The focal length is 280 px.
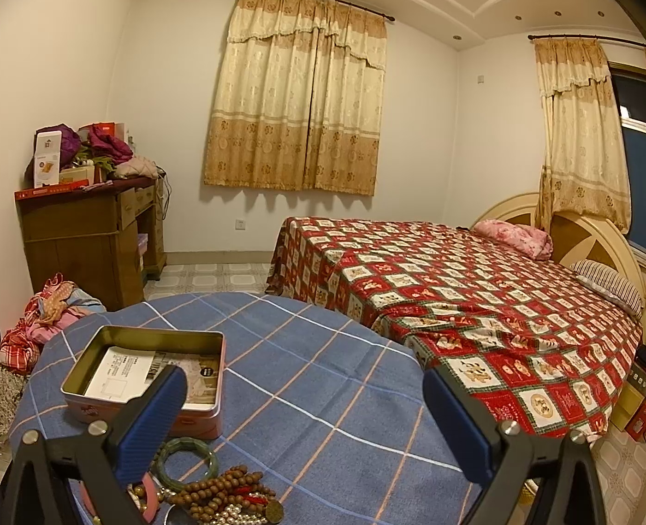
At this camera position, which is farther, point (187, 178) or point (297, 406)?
point (187, 178)

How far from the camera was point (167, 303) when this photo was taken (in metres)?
0.487

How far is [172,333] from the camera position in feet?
1.174

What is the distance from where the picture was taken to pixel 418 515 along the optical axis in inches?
6.97

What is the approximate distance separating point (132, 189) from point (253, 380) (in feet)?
4.225

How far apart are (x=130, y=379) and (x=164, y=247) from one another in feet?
7.290

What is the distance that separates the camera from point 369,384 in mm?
372

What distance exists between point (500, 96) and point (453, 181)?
1.162m

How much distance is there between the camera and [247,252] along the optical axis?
2.489 m

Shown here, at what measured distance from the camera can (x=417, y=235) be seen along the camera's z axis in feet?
5.186

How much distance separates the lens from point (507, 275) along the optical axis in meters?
1.078

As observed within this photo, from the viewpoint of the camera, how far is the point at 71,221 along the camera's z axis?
889mm

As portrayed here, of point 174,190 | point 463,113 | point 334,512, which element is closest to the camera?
point 334,512

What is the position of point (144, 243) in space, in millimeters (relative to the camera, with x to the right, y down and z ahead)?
(-1151, -146, 1569)

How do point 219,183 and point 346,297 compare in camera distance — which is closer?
point 346,297

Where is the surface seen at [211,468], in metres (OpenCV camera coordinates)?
(-0.104, 0.196, 0.202)

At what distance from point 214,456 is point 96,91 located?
2437 millimetres
